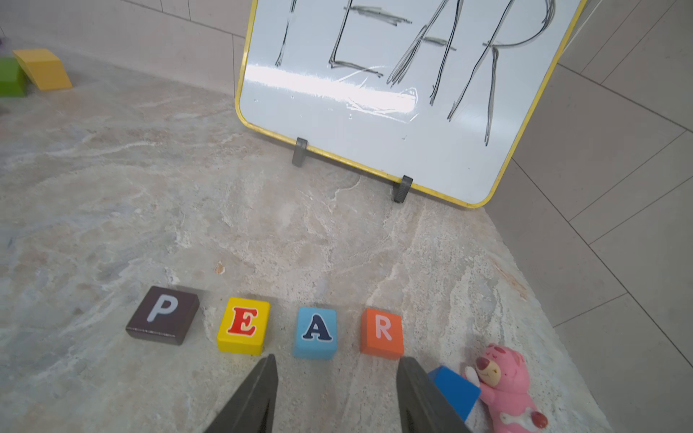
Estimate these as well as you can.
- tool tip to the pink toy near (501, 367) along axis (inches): 2.2
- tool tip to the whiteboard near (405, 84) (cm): 30.4
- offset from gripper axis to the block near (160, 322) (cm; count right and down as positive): [-11.5, 3.2]
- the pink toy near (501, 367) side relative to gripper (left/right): right
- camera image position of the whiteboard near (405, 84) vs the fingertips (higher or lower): higher
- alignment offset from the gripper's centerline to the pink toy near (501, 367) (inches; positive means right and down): [4.8, 3.1]
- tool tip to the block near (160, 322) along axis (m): 0.052
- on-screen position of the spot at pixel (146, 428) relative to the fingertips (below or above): below
